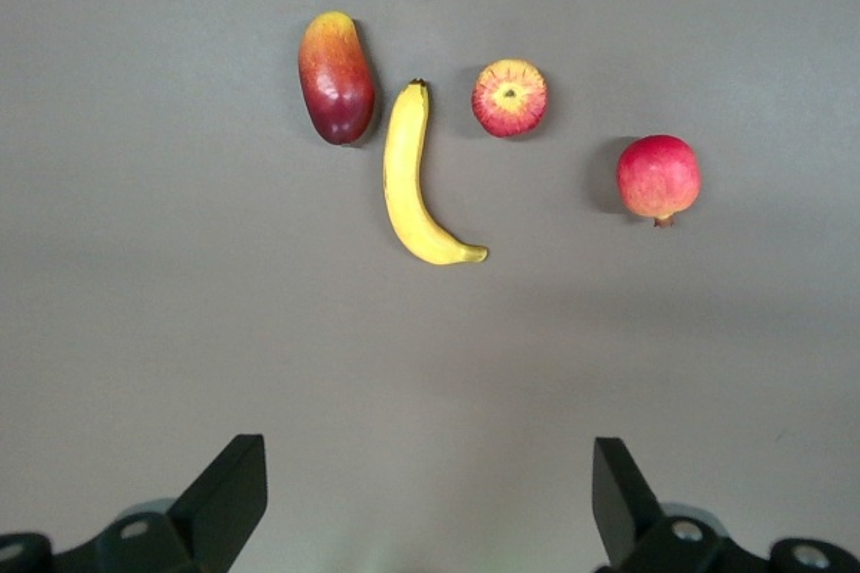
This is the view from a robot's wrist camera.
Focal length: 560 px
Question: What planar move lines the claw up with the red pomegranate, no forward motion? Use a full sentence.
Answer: To center the red pomegranate on the tool axis, the gripper moves 0.184 m to the right and 0.103 m up.

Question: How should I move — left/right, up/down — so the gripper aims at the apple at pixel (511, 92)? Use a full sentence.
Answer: To aim the arm at the apple at pixel (511, 92), jog it 0.052 m to the right and 0.177 m up.

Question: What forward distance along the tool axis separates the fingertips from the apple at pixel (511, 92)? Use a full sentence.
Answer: The approach depth from the fingertips to the apple at pixel (511, 92) is about 0.344 m.

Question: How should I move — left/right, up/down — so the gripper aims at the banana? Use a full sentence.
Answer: You point straight at the banana after moving 0.037 m to the left and 0.055 m up.

